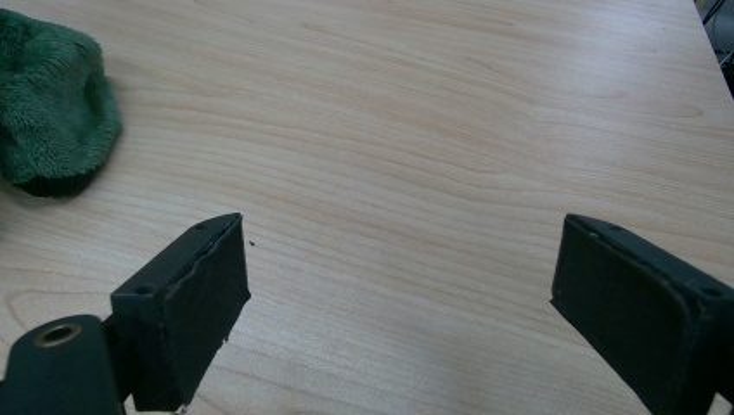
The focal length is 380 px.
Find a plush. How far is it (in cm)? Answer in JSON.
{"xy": [52, 104], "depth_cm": 16.0}
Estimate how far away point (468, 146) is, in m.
0.19
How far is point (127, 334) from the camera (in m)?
0.06
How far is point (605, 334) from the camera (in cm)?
8.0
